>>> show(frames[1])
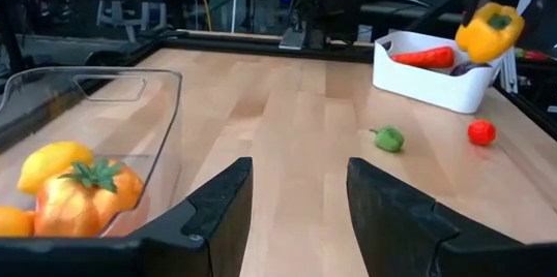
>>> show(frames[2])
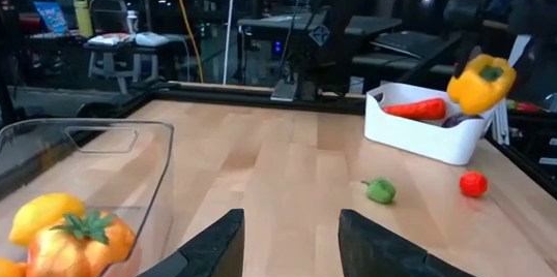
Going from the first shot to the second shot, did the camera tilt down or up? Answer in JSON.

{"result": "up"}

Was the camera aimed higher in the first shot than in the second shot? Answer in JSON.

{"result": "no"}

